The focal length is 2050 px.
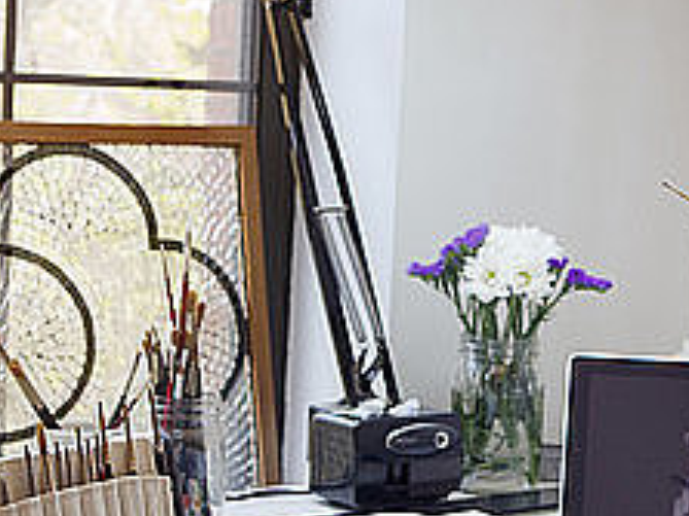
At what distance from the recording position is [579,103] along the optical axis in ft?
7.66

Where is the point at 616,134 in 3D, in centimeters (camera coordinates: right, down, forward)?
(32, -14, 237)

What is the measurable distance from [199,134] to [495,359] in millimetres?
396

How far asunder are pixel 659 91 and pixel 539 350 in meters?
0.40

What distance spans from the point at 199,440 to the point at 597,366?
38cm

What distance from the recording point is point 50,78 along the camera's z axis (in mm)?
2157

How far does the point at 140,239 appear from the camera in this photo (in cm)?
215

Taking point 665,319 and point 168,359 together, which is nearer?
point 168,359

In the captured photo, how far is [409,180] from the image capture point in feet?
7.30

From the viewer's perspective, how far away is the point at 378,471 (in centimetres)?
195

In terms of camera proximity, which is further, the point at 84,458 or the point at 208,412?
the point at 208,412

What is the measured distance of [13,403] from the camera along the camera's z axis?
2.11 m

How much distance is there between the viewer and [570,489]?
189cm

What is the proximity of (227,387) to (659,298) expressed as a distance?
56 centimetres

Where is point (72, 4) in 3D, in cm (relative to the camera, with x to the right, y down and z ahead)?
(-29, -27, 217)

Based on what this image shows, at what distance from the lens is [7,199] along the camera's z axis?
6.77 feet

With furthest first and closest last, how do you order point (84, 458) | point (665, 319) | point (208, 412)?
point (665, 319) → point (208, 412) → point (84, 458)

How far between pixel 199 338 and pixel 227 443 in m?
0.16

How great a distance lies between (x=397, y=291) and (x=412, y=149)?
16 cm

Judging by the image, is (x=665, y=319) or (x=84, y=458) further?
(x=665, y=319)

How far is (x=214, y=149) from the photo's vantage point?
2189mm

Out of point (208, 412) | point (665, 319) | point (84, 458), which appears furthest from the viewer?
point (665, 319)

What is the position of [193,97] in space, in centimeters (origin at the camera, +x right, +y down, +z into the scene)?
(-17, -18, 227)
